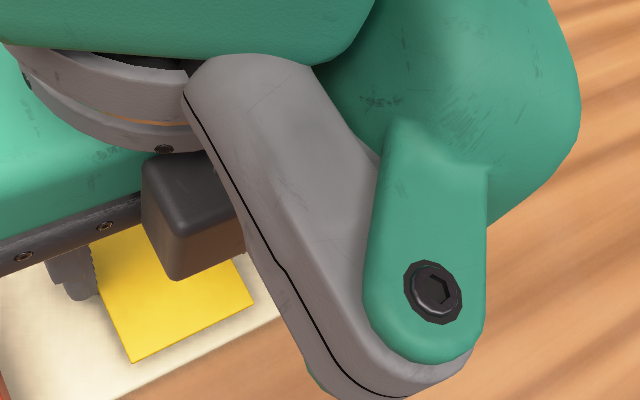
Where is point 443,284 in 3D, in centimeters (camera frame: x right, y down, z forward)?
(1.8, 1.2, 8.6)

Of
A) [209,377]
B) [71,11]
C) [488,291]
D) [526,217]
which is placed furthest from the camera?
[526,217]

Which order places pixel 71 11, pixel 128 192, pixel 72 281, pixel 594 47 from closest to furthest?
pixel 71 11, pixel 128 192, pixel 72 281, pixel 594 47

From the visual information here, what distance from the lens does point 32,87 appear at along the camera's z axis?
0.408 feet

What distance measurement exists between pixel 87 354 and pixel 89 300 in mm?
22

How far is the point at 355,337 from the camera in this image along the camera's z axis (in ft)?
0.273

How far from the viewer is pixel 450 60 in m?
0.092

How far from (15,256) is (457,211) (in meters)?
0.112

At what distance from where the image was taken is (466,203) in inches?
3.82

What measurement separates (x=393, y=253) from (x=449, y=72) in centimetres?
3.0

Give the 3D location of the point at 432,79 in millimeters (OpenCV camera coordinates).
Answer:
(18, -19, 94)

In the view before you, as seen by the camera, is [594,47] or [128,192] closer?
[128,192]

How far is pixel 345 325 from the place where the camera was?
8.4 centimetres

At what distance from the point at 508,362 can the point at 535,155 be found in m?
0.211

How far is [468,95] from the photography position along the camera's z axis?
0.094 metres

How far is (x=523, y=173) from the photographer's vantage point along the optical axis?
0.107 meters

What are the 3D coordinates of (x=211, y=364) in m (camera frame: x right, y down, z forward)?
(-0.046, 0.070, 0.252)

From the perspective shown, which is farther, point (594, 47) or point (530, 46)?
point (594, 47)

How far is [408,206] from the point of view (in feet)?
0.301

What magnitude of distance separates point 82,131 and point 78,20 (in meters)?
0.043

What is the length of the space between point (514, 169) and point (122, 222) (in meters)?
0.106

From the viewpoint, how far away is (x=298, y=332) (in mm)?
96
